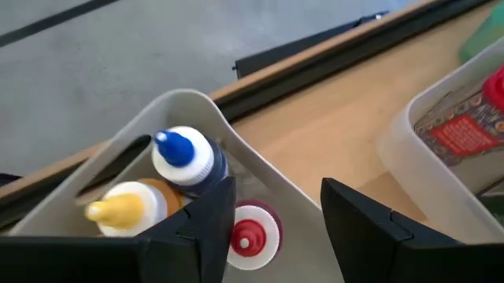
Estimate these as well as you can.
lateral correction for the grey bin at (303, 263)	right
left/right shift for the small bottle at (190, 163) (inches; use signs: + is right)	-1.6
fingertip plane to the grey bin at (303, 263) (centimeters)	5.4
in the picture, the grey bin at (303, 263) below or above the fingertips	below
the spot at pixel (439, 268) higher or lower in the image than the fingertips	lower
